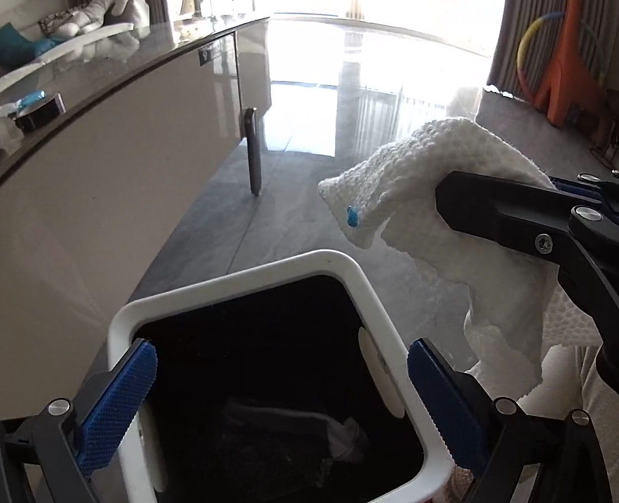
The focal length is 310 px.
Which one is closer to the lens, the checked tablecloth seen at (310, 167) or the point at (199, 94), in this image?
Not in view
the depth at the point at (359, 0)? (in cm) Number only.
269.9
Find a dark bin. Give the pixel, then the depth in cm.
(230, 280), 23.0 cm
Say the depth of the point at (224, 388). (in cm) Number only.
35.8
